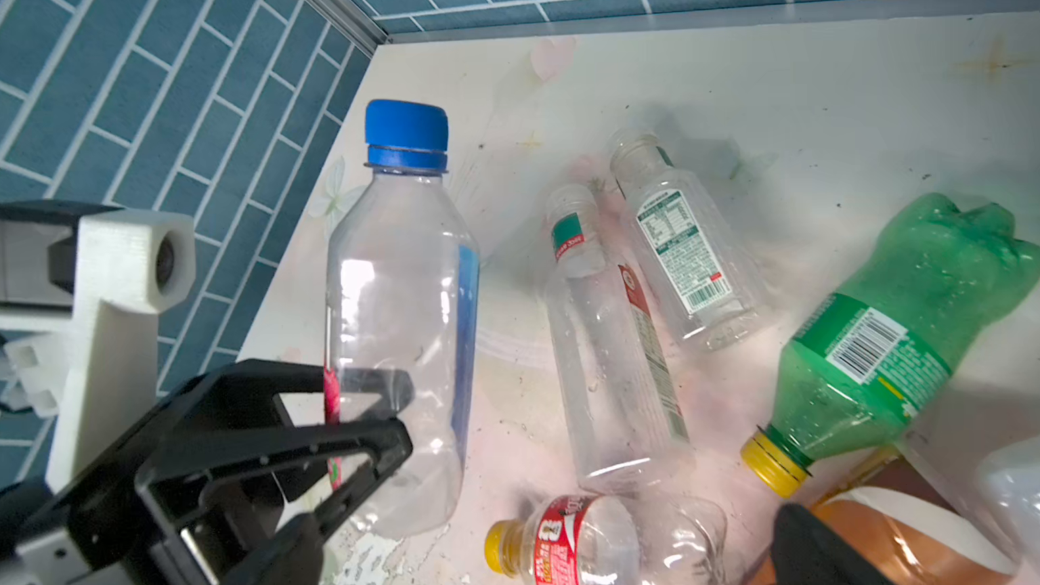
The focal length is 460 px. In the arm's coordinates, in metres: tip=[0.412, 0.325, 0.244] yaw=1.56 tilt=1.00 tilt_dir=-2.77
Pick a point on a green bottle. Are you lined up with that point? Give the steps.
Green bottle: pixel (900, 338)
Where the gripper would land if lowered straight down: (729, 504)
Offset right in the picture ≈ 0.096 m
Offset up in the picture ≈ 0.066 m
Picture right, in the arm's axes = (cos(yaw), sin(yaw)) = (cos(1.56), sin(1.56)) = (0.011, 1.000)
Picture up, in the arm's axes = (-sin(yaw), cos(yaw)) = (-1.000, 0.011)
Move = offset right * picture right + offset up * picture up = 0.096 * (0.011, 1.000) + 0.066 * (-1.000, 0.011) = (-0.065, 0.097) m
Target = tip + move = (0.412, 0.325) + (-0.065, 0.097) = (0.347, 0.422) m
Distance to move = sqrt((-0.065)^2 + 0.097^2) = 0.117 m
Lined up (within 0.02 m)? 0.117 >= 0.02, so no
